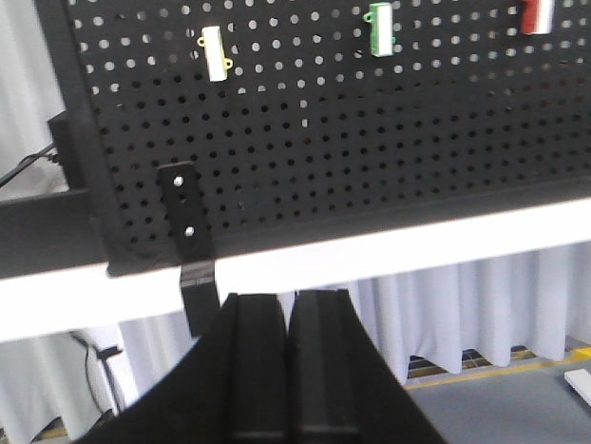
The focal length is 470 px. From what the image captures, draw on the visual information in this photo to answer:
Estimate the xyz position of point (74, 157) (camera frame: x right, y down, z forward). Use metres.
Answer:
(-0.224, -0.066, 0.471)

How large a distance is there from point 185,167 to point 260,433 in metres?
0.334

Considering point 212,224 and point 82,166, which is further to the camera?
point 212,224

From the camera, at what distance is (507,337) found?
1.384m

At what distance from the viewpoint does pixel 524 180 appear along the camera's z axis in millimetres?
431

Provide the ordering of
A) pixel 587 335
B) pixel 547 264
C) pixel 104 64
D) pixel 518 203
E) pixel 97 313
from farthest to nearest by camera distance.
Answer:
pixel 587 335, pixel 547 264, pixel 518 203, pixel 97 313, pixel 104 64

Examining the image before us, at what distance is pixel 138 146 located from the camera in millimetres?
375

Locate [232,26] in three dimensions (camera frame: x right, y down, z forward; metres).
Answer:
(-0.048, -0.148, 0.349)

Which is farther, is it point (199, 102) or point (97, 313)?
point (97, 313)

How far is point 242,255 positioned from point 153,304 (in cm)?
8.7

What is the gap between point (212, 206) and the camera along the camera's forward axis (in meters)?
0.403

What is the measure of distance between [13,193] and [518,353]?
1.439 m

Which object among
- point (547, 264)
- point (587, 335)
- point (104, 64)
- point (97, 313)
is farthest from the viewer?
point (587, 335)

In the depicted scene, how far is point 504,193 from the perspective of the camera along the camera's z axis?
0.435 meters

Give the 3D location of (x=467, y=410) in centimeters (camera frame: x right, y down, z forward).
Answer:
(46.4, 50.9, 130.6)

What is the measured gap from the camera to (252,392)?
0.261 feet

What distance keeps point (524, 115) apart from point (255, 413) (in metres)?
0.410

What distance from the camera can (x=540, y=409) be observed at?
1285mm

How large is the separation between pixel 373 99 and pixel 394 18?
0.207ft

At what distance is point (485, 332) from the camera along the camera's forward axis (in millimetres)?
1392

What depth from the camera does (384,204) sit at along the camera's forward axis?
424 millimetres

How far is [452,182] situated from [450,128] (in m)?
0.049
